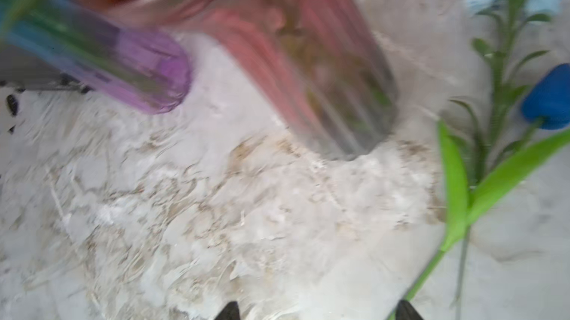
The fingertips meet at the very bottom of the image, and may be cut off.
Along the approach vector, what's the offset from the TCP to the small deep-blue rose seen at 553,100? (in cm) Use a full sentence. Along the tool axis, the small deep-blue rose seen at 553,100 sits beyond the tool tip by 11.9 cm.
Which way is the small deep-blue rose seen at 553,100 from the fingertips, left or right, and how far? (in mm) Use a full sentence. The off-center distance of the small deep-blue rose seen at 553,100 from the gripper centerline is 165 mm right.
